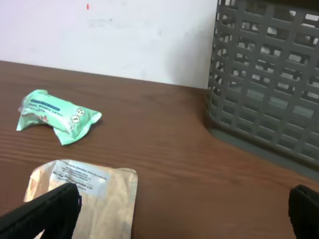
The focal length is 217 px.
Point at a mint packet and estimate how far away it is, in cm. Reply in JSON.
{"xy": [53, 116], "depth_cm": 34.6}
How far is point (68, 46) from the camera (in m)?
0.568
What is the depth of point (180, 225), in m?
0.262
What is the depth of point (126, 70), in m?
0.605
